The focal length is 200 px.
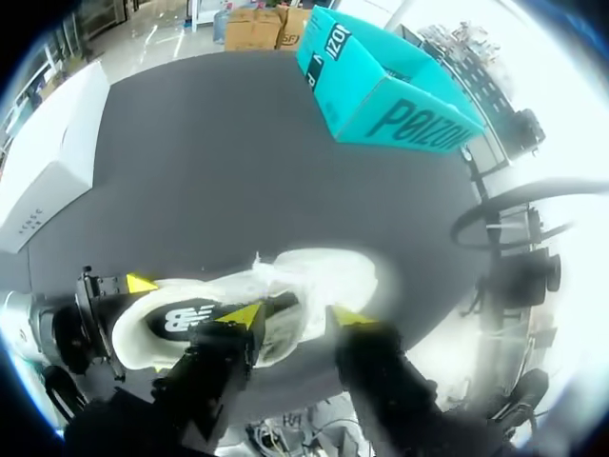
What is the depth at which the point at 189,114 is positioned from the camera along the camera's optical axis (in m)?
0.25

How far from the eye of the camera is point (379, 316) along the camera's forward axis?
0.27 meters

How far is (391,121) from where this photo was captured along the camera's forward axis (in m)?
0.27

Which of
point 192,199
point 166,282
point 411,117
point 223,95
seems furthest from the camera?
point 223,95

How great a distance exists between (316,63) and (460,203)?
1.587ft

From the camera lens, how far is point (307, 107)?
318mm

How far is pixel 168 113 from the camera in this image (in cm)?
24.3

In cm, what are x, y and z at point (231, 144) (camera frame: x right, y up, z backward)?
(-9.7, 12.5, -26.4)

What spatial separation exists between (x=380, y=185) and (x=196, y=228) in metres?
0.30

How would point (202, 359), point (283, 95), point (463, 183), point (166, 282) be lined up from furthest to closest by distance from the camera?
point (463, 183)
point (283, 95)
point (166, 282)
point (202, 359)

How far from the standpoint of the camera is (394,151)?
357mm

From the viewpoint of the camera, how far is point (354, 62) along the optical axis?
0.651 ft

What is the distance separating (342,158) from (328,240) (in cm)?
14.0

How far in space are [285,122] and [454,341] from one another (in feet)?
7.21

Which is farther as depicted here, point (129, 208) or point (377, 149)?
point (377, 149)

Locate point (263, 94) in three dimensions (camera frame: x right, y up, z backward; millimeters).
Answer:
(-63, 242, -298)

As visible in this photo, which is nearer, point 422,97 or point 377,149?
point 422,97

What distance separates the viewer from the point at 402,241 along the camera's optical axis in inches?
12.35

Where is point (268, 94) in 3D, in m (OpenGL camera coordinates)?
(-0.053, 0.243, -0.301)

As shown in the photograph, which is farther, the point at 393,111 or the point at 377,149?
the point at 377,149

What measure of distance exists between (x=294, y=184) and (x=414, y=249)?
0.24 meters

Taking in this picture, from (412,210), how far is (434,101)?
0.678 ft

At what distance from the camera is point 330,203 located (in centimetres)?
28.8
